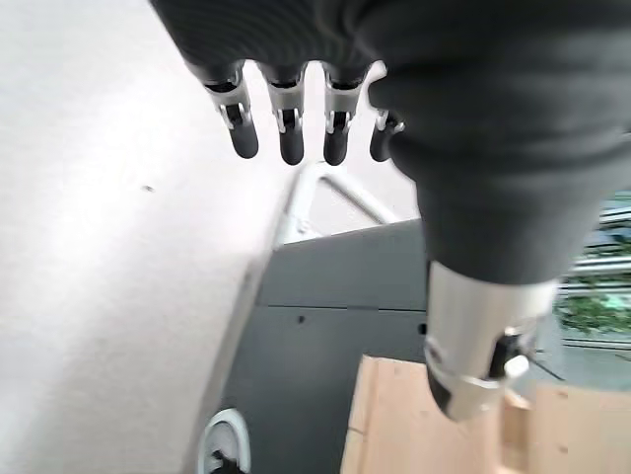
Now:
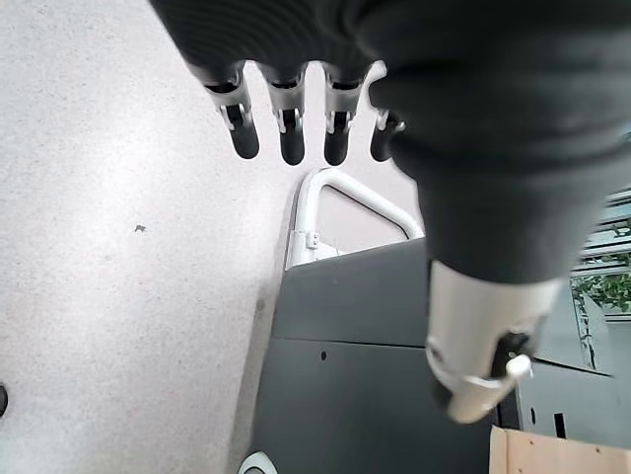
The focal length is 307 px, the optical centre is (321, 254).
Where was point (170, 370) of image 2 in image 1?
[154, 322]
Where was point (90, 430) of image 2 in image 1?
[72, 363]
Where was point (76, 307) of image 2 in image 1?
[74, 248]
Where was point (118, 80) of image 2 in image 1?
[141, 46]
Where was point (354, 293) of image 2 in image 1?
[337, 267]
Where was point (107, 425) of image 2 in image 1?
[89, 362]
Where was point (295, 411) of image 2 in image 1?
[269, 368]
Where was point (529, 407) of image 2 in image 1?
hidden
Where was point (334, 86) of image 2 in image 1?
on the gripper
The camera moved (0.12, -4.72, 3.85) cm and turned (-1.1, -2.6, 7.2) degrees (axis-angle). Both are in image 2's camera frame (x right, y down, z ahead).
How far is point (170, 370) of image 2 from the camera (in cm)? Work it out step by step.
In image 1: (154, 322)
Lens distortion: small
Without the rotation = (154, 322) rotated by (1.1, 2.6, -7.2) degrees = (181, 333)
Parallax in y = 333 - 370 = -37 px
Pixels from centre = 333 - 254 = 79 px
Depth = (focal length * move down - pixels from centre * move ahead) / parallax = (307 * (-4.72) - 79 * 3.85) / (-37) = (-1449.04 - 304.15) / (-37) = -1753.19 / (-37) = 47.4 cm
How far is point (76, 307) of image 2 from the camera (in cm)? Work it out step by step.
In image 1: (74, 248)
Lens distortion: small
Without the rotation = (74, 248) rotated by (1.1, 2.6, -7.2) degrees = (97, 272)
Parallax in y = 272 - 307 = -35 px
Pixels from centre = 272 - 254 = 18 px
Depth = (focal length * move down - pixels from centre * move ahead) / parallax = (307 * (-4.72) - 18 * 3.85) / (-35) = (-1449.04 - 69.3) / (-35) = -1518.34 / (-35) = 43.4 cm
